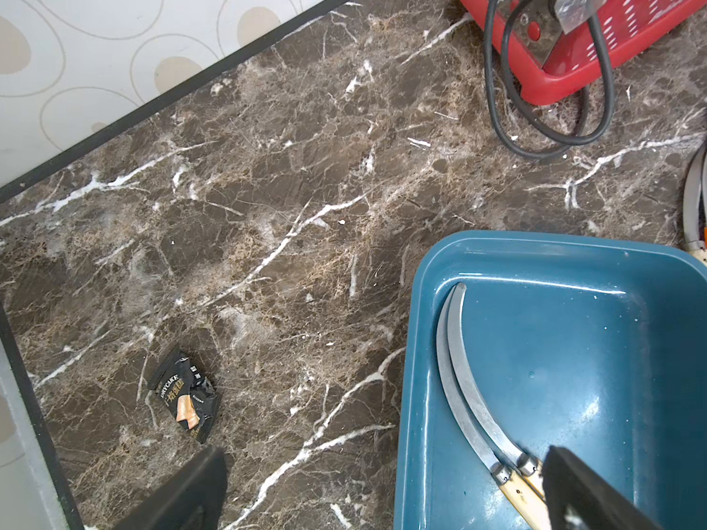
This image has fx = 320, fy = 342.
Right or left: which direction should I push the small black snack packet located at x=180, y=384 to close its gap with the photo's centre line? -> right
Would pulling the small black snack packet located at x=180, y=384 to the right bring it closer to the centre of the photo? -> yes
